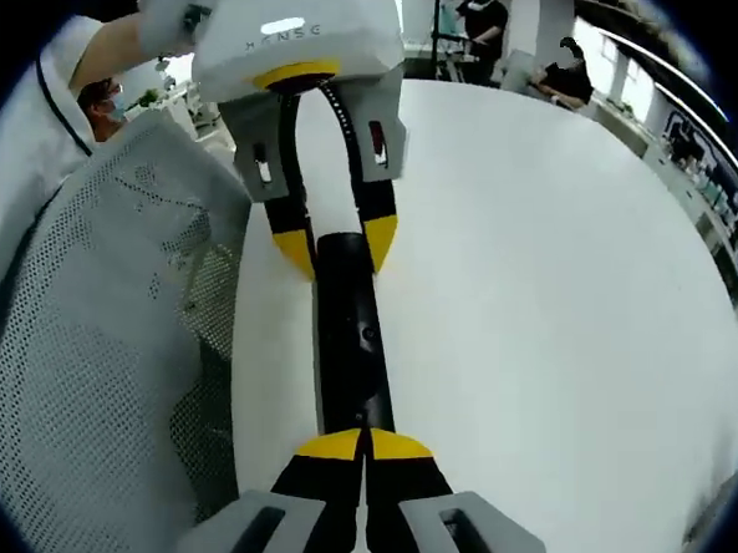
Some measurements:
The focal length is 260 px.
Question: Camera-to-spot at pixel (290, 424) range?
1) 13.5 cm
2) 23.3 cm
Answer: 1

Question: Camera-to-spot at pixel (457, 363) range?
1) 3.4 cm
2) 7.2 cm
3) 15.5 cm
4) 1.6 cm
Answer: 3

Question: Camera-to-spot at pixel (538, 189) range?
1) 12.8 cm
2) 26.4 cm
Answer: 2

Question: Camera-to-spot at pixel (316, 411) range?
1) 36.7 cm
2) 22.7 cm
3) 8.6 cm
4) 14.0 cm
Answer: 4

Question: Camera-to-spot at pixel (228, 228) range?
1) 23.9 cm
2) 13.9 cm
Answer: 1

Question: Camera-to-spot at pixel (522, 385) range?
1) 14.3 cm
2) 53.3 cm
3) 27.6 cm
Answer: 1

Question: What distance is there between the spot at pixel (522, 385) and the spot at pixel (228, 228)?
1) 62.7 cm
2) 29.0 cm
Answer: 2

